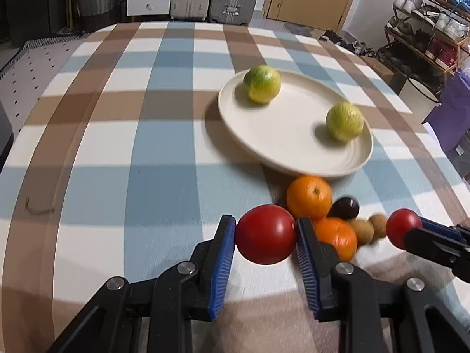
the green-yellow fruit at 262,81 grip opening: 5 cm.
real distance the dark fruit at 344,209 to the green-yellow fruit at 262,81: 17 cm.
